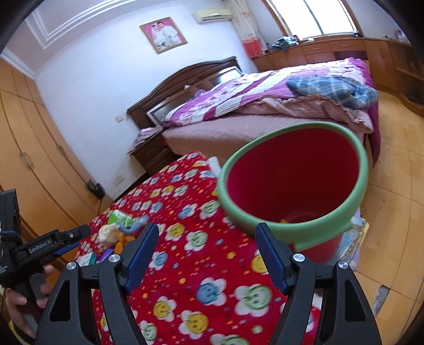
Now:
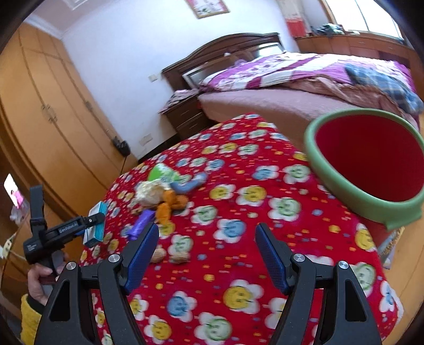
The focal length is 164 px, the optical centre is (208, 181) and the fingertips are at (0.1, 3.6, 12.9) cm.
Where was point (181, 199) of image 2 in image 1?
[128, 239]
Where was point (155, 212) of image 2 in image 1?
[114, 249]
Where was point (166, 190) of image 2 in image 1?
[120, 232]
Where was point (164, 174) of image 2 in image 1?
[119, 219]
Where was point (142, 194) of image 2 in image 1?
[104, 236]
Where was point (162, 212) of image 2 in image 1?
[118, 249]
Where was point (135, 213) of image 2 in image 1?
[102, 251]
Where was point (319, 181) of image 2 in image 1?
[224, 214]
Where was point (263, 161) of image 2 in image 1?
[188, 200]
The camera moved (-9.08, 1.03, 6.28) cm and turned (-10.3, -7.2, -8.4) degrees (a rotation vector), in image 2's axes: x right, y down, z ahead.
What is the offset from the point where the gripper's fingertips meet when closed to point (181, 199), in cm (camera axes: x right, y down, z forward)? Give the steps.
Match in image 1: (128, 239)
Lens distortion: too large to triangulate
Depth by eye ≈ 26.3 cm
Right of the camera = (x - centre x) * depth / focal length = (181 - 208) * 26.3 / 164 = -4.3 cm
Down from the camera = (y - centre y) * depth / focal length = (199 - 181) * 26.3 / 164 = 2.9 cm
Offset = (right, down, depth) - fingertips = (-4.3, 2.9, 26.3) - (0.1, 3.6, 12.9) = (-4.4, -0.7, 13.4) cm
Would closing now pinch that exact spot? no
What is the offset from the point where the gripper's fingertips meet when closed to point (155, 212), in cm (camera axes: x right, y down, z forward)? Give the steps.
Match in image 1: (114, 249)
Lens distortion: too large to triangulate
Depth by eye ≈ 28.2 cm
Right of the camera ≈ -9.5 cm
Down from the camera ≈ 5.6 cm
Offset = (right, down, depth) - fingertips = (-9.5, 5.6, 28.2) - (0.1, 3.6, 12.9) = (-9.6, 2.0, 15.3) cm
Would closing now pinch that exact spot? no
